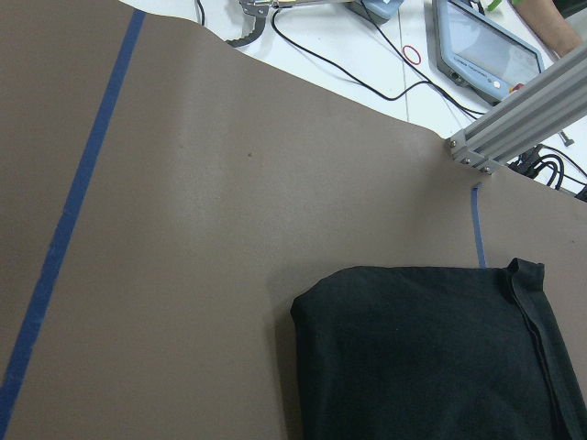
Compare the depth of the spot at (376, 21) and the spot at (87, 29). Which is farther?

spot at (376, 21)

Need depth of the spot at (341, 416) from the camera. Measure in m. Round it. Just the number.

0.31

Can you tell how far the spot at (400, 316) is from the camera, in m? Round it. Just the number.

0.37

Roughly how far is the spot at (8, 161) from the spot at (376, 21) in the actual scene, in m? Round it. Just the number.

0.64

